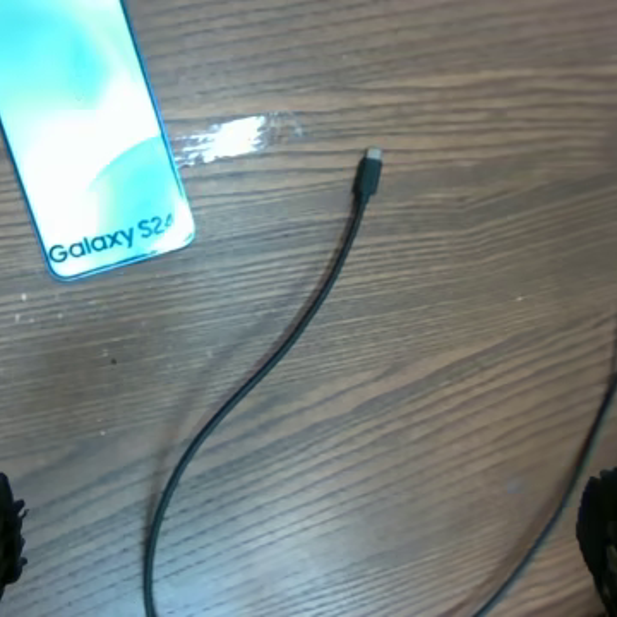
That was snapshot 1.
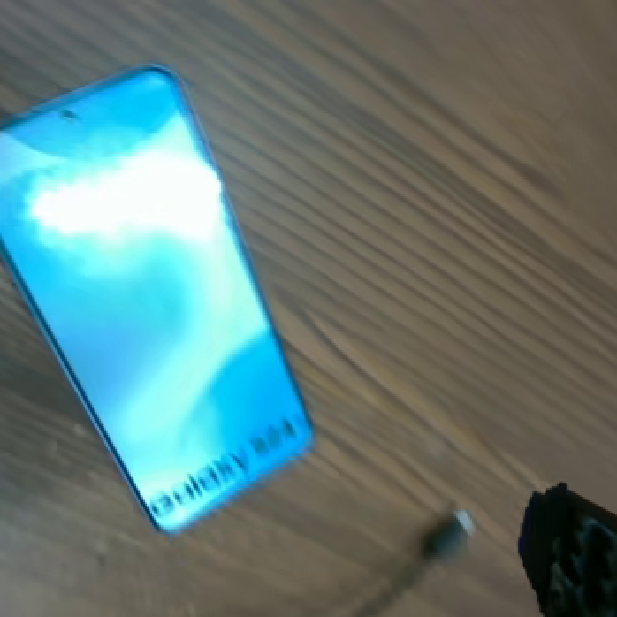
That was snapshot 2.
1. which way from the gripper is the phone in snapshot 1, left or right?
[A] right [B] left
B
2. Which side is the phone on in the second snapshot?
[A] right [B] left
B
